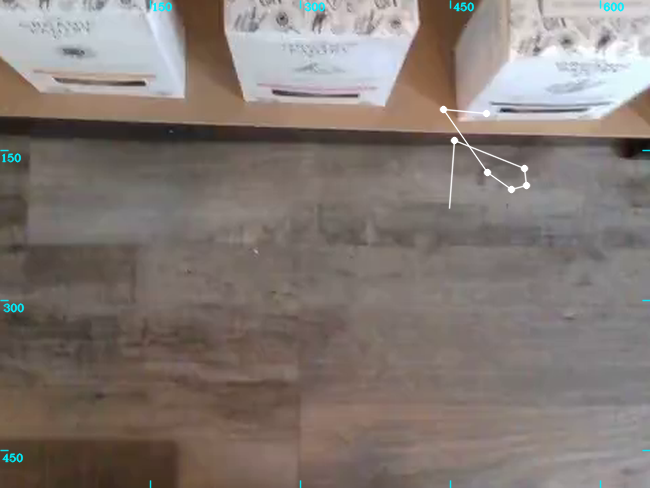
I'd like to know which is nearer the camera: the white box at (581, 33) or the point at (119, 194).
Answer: white box at (581, 33)
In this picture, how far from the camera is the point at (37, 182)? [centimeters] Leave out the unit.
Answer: 75.2
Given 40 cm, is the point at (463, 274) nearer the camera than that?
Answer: no
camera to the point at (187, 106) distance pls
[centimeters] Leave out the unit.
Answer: 69.2
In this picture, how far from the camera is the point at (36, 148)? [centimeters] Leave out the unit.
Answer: 75.5
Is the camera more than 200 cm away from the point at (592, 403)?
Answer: no
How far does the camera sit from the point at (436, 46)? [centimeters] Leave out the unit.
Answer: 70.5
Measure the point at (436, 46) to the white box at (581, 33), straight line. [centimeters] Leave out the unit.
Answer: 20.4
